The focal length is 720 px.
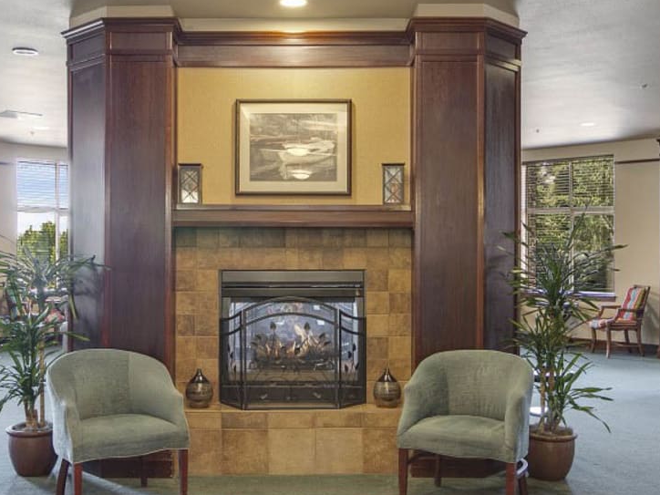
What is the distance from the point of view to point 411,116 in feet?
14.7

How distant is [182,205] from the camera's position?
14.4 ft

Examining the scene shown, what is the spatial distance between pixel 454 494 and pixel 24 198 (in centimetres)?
797

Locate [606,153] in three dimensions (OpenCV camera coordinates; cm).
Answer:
(374, -128, 1005)

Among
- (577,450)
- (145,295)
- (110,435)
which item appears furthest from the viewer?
(577,450)

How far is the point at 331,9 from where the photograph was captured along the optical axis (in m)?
4.35

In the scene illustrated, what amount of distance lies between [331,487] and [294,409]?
1.63 ft

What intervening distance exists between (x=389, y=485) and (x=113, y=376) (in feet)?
5.56

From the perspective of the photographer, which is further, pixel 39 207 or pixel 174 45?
pixel 39 207

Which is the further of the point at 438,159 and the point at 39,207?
the point at 39,207

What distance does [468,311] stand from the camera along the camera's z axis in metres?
4.38

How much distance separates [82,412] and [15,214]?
22.1ft

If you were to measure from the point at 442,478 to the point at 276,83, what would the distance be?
2.60 meters

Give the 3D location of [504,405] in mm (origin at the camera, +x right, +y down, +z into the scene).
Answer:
(948, 858, 4045)

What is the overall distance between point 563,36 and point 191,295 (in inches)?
118

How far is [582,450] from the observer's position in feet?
16.6

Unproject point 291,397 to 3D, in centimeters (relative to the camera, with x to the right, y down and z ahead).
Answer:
(-24, 93, 453)

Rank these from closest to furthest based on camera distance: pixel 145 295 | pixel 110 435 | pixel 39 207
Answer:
pixel 110 435
pixel 145 295
pixel 39 207

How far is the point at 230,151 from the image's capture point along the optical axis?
4.52 m

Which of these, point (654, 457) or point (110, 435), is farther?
point (654, 457)

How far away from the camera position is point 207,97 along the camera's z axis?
4497 mm

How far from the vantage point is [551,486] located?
4337 mm

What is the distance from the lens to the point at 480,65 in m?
4.37
